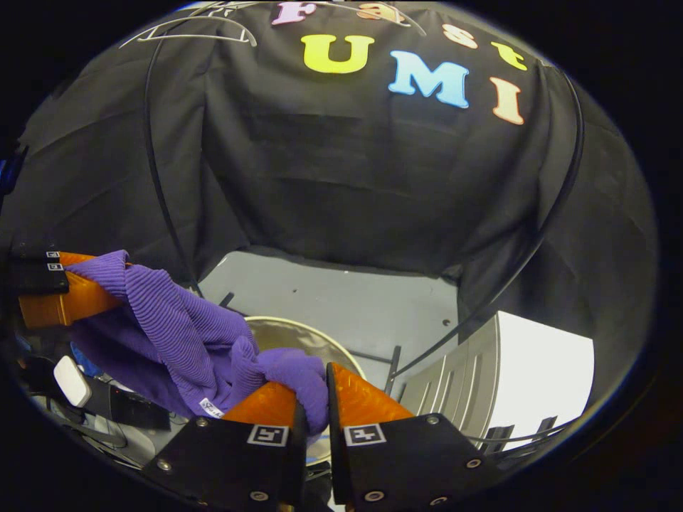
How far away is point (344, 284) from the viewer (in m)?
1.317

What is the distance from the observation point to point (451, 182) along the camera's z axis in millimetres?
938

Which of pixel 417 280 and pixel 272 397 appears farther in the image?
pixel 417 280

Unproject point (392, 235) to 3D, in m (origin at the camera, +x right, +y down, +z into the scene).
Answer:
(0.273, -0.126, 1.196)

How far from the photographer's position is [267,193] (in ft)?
3.429

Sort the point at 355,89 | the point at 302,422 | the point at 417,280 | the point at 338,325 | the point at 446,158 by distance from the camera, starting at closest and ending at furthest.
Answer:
the point at 302,422
the point at 355,89
the point at 446,158
the point at 338,325
the point at 417,280

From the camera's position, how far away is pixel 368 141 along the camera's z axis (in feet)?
2.829

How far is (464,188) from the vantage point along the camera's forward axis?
94.4 centimetres

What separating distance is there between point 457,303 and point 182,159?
1715 millimetres

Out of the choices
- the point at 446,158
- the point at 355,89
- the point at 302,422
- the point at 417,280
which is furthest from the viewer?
the point at 417,280

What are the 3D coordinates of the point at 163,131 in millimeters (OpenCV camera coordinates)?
(-723, -616, 601)

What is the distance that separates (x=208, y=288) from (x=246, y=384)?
1.343 meters

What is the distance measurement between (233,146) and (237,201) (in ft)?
1.103

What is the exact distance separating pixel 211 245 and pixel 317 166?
824mm

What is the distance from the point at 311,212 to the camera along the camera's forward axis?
1.125 meters

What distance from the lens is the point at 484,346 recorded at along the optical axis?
16.20 inches

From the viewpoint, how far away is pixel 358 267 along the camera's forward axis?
1405mm

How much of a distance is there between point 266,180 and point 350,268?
761mm

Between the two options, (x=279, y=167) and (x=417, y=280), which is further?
(x=417, y=280)

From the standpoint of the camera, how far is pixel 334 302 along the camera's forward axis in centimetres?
122.2

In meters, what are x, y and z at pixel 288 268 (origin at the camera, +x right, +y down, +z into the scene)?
(-0.323, 0.087, 1.371)
